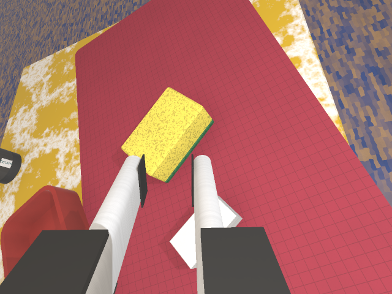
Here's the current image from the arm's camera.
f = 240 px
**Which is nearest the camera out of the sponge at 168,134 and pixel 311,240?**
Pixel 311,240.

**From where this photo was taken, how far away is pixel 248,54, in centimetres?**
About 30.4 centimetres.

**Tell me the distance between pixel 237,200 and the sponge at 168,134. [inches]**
About 4.0 inches.

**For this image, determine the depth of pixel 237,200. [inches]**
About 9.6 inches.

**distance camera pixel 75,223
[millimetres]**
About 292 millimetres.

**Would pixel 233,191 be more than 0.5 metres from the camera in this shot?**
Nope.

